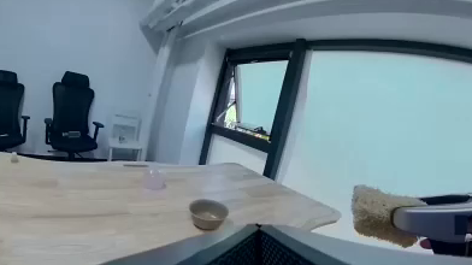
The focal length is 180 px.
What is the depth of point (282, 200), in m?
0.81
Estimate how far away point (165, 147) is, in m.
2.08
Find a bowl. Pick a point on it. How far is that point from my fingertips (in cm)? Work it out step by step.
Where the fingertips would meet: pixel (273, 220), depth ≈ 11.0 cm
Bowl: pixel (210, 213), depth ≈ 53.7 cm
Ahead = object depth - fingertip depth = 53.7 - 11.0 = 42.7 cm
Right of the fingertips ≈ -16.7 cm
Down from the fingertips ≈ 19.0 cm
Distance = √(ahead² + right² + down²) = √(42.7² + (-16.7)² + 19.0²) = 49.6 cm
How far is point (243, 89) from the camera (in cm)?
206.3
